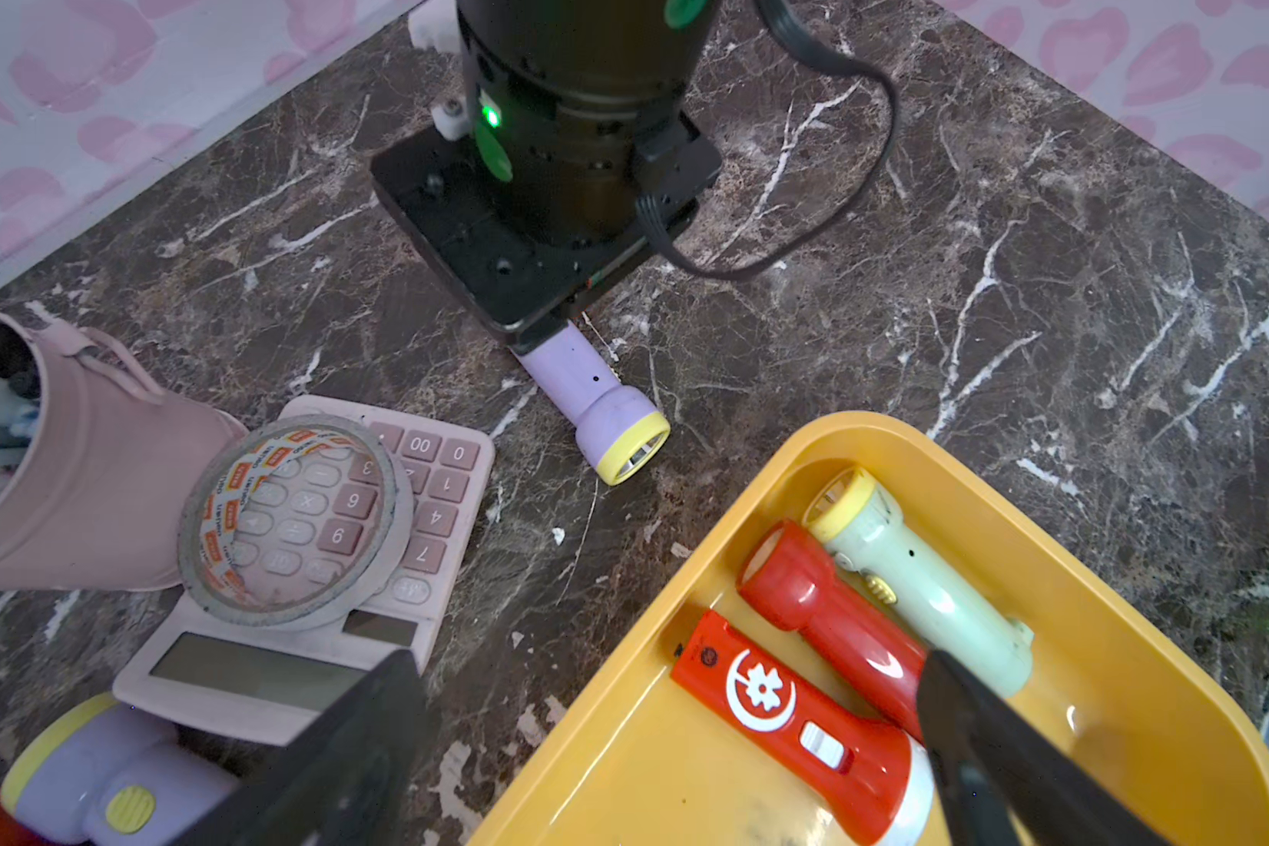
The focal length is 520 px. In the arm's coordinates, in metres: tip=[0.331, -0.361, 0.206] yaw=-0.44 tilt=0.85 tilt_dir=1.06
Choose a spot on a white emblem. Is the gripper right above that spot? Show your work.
White emblem: at (758, 681)
Spot straight below the gripper: (647, 633)
Gap right in the image ≈ 0.053 m
Gap up in the image ≈ -0.021 m
Image right, in the arm's axes = (cos(yaw), sin(yaw)) = (cos(-0.44), sin(-0.44)) = (0.905, -0.426)
Image up, in the arm's axes = (-sin(yaw), cos(yaw)) = (0.426, 0.905)
Move = gap right · image right + gap up · image up = 0.053 · (0.905, -0.426) + (-0.021) · (0.426, 0.905) = (0.039, -0.042) m
Target = tip + move = (0.331, -0.361) + (0.039, -0.042) = (0.370, -0.403) m
Distance to move = √(0.039² + (-0.042)²) = 0.057 m
Lined up (within 0.02 m)? 0.057 ≥ 0.02, so no
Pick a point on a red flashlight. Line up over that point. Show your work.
Red flashlight: at (856, 758)
Spot straight below the gripper: (647, 633)
Gap right in the image ≈ 0.092 m
Gap up in the image ≈ -0.048 m
Image right, in the arm's axes = (cos(yaw), sin(yaw)) = (cos(-0.44), sin(-0.44)) = (0.905, -0.426)
Image up, in the arm's axes = (-sin(yaw), cos(yaw)) = (0.426, 0.905)
Move = gap right · image right + gap up · image up = 0.092 · (0.905, -0.426) + (-0.048) · (0.426, 0.905) = (0.063, -0.083) m
Target = tip + move = (0.331, -0.361) + (0.063, -0.083) = (0.394, -0.444) m
Distance to move = √(0.063² + (-0.083)²) = 0.104 m
Lined up before moving (within 0.02 m)? 0.104 ≥ 0.02, so no
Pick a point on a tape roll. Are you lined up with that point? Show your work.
Tape roll: at (293, 437)
Spot straight below the gripper: (647, 633)
Gap right in the image ≈ -0.175 m
Gap up in the image ≈ 0.081 m
Image right, in the arm's axes = (cos(yaw), sin(yaw)) = (cos(-0.44), sin(-0.44)) = (0.905, -0.426)
Image up, in the arm's axes = (-sin(yaw), cos(yaw)) = (0.426, 0.905)
Move = gap right · image right + gap up · image up = -0.175 · (0.905, -0.426) + 0.081 · (0.426, 0.905) = (-0.124, 0.148) m
Target = tip + move = (0.331, -0.361) + (-0.124, 0.148) = (0.207, -0.213) m
Distance to move = √((-0.124)² + 0.148²) = 0.193 m
Lined up (within 0.02 m)? 0.193 ≥ 0.02, so no
